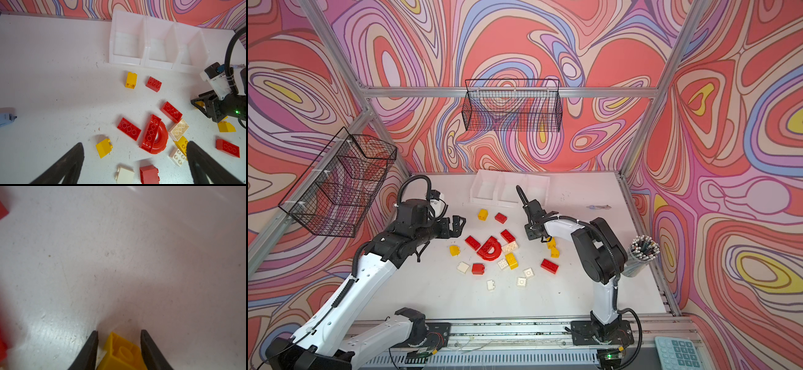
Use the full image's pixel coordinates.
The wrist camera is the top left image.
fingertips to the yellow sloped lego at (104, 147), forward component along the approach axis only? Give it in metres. 0.108 metres
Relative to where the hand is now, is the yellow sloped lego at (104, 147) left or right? Left
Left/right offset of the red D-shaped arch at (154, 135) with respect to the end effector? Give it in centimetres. 6.1 centimetres right
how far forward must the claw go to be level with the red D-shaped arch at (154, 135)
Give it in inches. 5.9 inches
